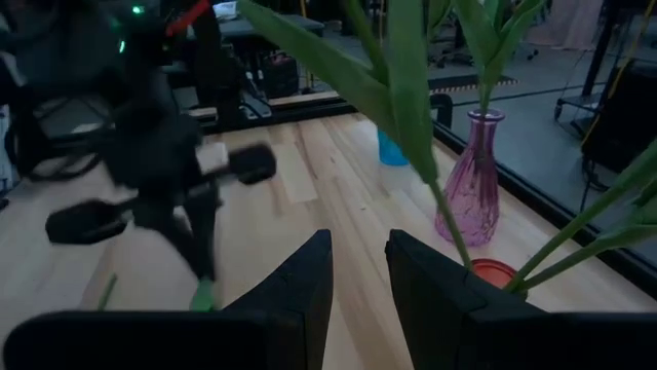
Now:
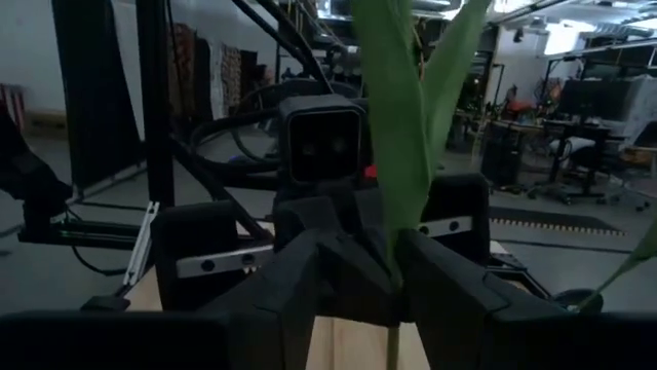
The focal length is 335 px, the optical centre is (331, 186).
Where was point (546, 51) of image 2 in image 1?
out of view
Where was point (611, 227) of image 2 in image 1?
[507, 78]
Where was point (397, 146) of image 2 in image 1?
moved
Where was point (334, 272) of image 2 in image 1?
moved
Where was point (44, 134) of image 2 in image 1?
out of view
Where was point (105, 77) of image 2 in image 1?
out of view
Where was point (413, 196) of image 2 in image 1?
moved
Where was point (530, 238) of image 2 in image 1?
hidden
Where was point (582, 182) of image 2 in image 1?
hidden
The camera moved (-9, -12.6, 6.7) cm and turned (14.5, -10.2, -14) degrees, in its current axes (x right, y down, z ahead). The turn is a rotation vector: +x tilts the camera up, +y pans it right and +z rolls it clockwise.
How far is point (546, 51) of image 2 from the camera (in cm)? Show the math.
In image 1: out of view, so can't triangulate
Estimated depth ≈ 480.1 cm
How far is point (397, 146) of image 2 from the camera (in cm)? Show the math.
In image 1: it moved, so can't triangulate
Estimated depth ≈ 10.4 cm
